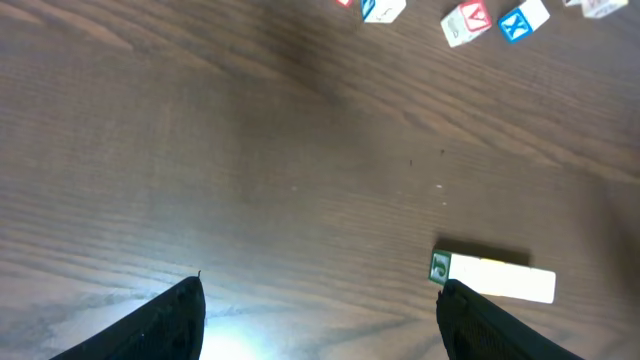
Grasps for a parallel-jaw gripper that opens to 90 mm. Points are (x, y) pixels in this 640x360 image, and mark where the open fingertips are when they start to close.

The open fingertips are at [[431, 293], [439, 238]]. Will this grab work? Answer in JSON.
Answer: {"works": false, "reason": "off_balance"}

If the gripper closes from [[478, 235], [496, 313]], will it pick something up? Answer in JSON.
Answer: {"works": true}

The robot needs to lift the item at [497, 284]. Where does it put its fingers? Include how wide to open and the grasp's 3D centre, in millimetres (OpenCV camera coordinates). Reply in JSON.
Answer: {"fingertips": [[483, 301], [490, 248]], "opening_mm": 51, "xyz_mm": [162, 93, 317]}

